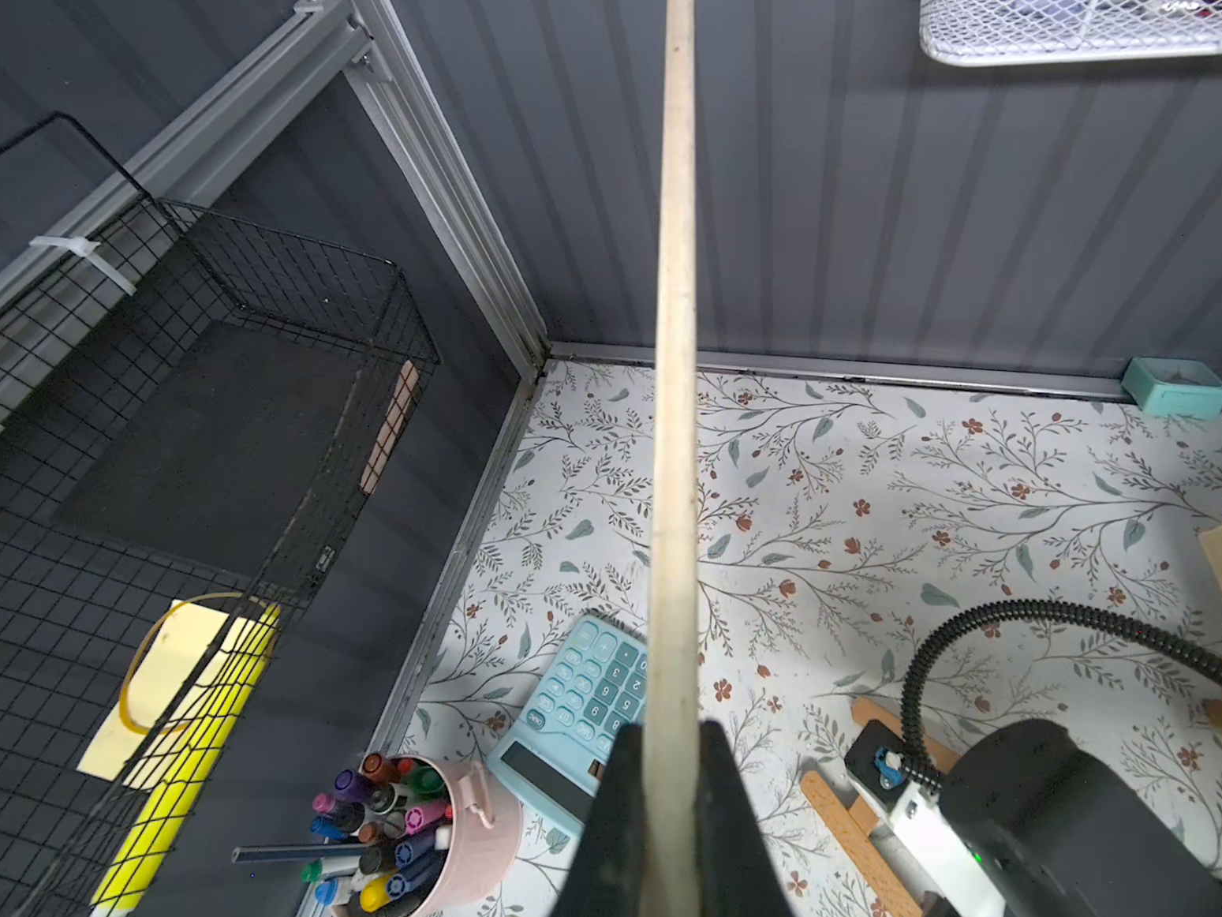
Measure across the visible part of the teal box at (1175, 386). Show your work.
Physical size ≈ 5.4 cm
Edge pixels: (1173, 415), (1178, 359)
Size in the image = √((1178 − 1173)² + (415 − 359)²) = 56 px
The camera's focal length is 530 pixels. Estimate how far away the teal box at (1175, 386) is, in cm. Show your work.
Distance from the camera = focal length × physical size ÷ size in the image = 530 × 5.4 ÷ 56 = 51.1 cm
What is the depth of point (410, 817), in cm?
33.2
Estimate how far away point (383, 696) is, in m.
0.555
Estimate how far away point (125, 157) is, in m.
0.310
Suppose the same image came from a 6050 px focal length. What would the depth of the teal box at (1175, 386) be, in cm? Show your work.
Distance from the camera = focal length × physical size ÷ size in the image = 6050 × 5.4 ÷ 56 = 583.4 cm
